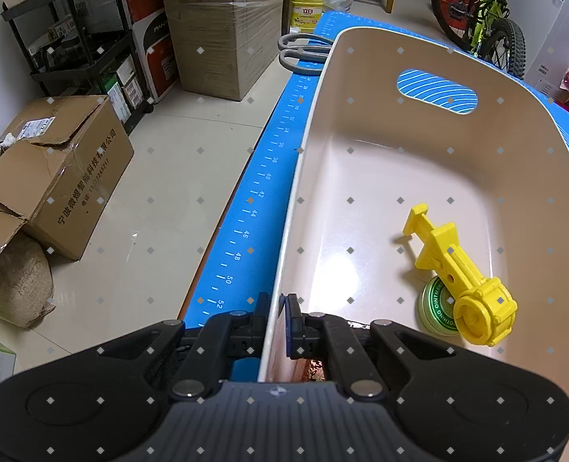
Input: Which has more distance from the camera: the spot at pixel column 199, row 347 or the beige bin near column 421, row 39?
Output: the beige bin near column 421, row 39
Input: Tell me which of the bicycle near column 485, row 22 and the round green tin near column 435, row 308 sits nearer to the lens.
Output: the round green tin
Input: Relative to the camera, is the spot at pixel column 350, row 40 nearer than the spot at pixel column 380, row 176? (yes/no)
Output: yes
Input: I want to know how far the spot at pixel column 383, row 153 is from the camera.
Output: 28.3 cm
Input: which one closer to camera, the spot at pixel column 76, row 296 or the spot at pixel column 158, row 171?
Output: the spot at pixel column 76, row 296
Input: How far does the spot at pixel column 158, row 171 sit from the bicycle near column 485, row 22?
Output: 120.3 cm
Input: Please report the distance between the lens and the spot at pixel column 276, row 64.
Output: 105.6 cm
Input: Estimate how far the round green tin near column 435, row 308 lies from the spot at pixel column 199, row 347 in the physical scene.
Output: 17.5 cm
